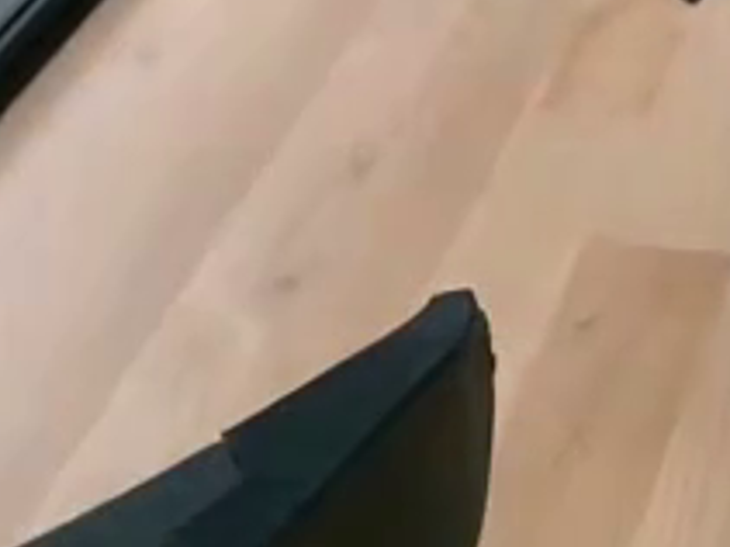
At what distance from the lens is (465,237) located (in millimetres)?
364

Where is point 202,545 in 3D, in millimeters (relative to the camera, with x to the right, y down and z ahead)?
(-8, 15, 68)

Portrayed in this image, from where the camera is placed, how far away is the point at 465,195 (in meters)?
0.376

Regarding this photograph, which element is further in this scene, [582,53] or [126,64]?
[126,64]

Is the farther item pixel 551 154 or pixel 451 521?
pixel 551 154

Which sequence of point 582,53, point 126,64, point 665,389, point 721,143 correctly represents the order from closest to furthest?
point 665,389, point 721,143, point 582,53, point 126,64

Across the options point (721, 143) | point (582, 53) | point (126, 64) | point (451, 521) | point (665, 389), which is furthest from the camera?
point (126, 64)

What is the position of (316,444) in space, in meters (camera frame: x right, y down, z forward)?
(-0.003, 0.011, 0.079)

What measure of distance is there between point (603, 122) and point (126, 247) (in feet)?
0.592

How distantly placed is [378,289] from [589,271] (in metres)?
0.071

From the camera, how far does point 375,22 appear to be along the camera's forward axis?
0.457 m

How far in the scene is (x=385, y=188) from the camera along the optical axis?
39.5 centimetres

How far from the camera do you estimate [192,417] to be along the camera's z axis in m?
0.372

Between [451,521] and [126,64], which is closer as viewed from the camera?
[451,521]

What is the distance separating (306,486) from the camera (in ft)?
0.239

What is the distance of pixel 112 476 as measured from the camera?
14.66 inches

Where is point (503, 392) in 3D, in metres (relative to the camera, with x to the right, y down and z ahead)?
(0.039, 0.034, 0.321)

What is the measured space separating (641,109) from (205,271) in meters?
0.159

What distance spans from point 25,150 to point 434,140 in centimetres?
19.4

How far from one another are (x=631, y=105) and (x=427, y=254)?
8.3cm

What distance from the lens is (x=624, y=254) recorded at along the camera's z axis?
1.080 ft

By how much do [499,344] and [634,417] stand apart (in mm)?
51

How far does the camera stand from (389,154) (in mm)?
405
